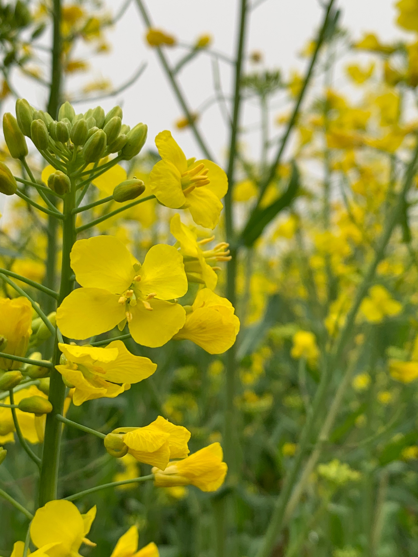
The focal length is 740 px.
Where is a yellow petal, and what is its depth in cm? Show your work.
Location: (89, 313)
Opposite edges: (57, 321), (123, 304)
Apparent span = √((123 - 57)² + (321 - 304)²) = 68 px
Actual span ≈ 1.0 cm
Depth = focal length · actual span / apparent span = 740 · 1.0 / 68 = 10.9 cm
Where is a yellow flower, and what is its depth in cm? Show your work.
Location: (123, 292)
Opposite edges: (67, 296), (184, 294)
Apparent span = √((184 - 67)² + (296 - 294)²) = 117 px
Actual span ≈ 1.8 cm
Depth = focal length · actual span / apparent span = 740 · 1.8 / 117 = 11.4 cm
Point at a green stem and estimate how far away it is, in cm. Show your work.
Location: (110, 485)
Opposite edges: (65, 497), (153, 475)
Apparent span = √((153 - 65)² + (497 - 475)²) = 91 px
Actual span ≈ 1.4 cm
Depth = focal length · actual span / apparent span = 740 · 1.4 / 91 = 11.4 cm
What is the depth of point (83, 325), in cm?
11.0
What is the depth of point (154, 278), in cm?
11.7
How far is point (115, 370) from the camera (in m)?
0.111
